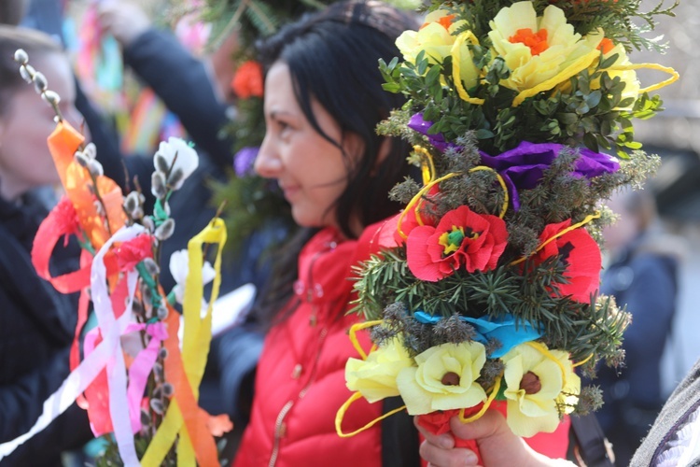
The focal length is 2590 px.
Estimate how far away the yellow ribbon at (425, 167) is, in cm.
227.6
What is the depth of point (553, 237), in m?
2.207
